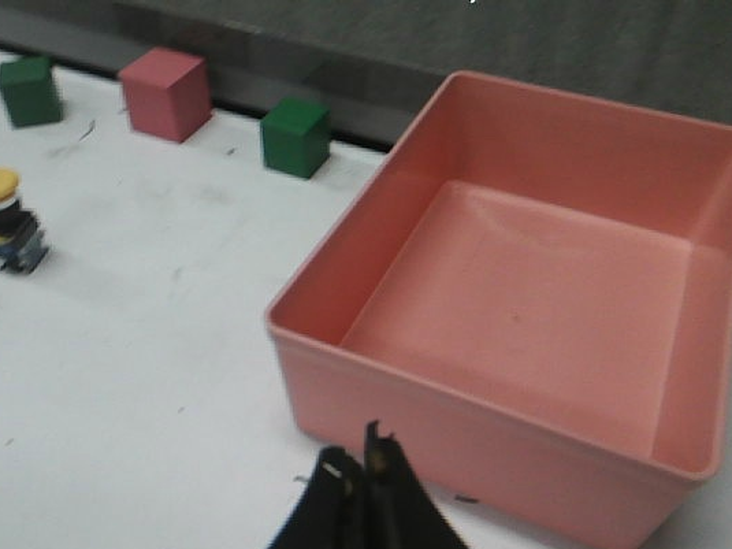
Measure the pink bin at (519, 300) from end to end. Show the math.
Real size: about 23.7 cm
Opposite edges: (305, 262), (731, 351)
Size in the image = sqrt((731 - 305)^2 + (351 - 262)^2) = 435 px
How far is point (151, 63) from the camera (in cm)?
65.8
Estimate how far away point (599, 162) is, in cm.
54.9
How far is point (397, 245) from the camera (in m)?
0.546
